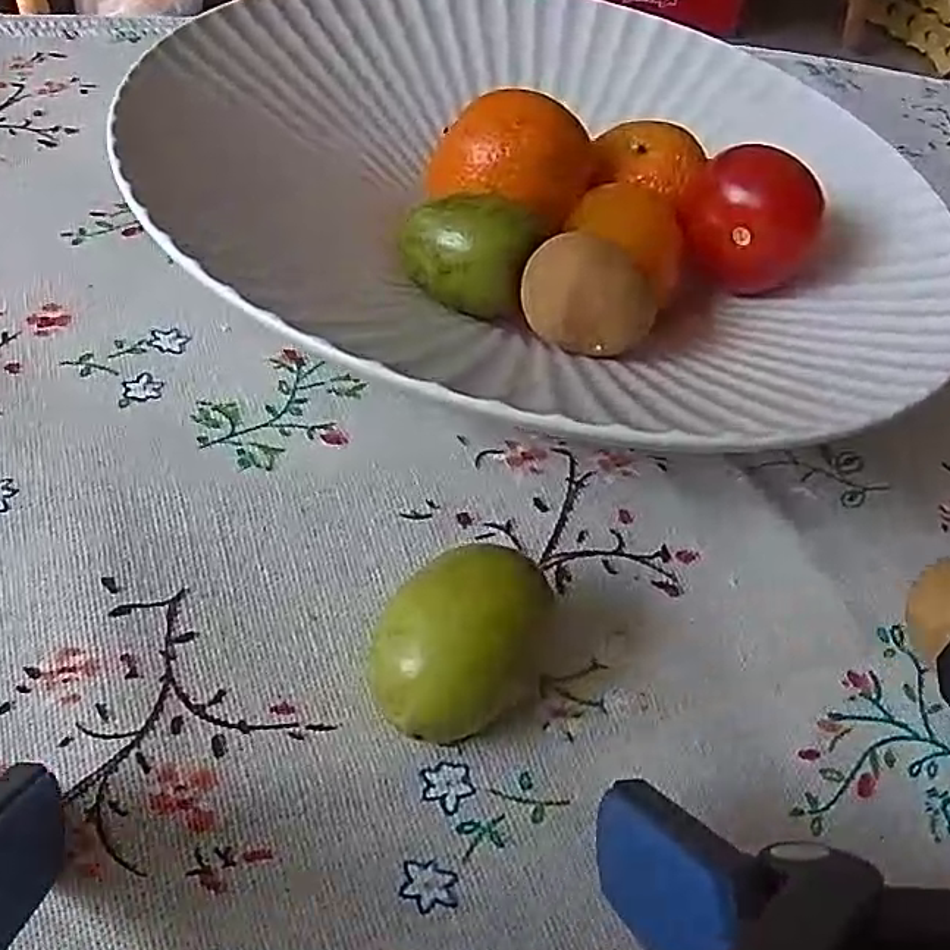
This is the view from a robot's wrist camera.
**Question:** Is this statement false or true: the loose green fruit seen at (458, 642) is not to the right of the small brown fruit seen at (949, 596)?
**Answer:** true

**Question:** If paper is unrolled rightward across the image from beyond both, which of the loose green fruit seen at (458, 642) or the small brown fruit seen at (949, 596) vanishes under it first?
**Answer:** the loose green fruit

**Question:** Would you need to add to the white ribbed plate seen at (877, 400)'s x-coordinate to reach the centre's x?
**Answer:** no

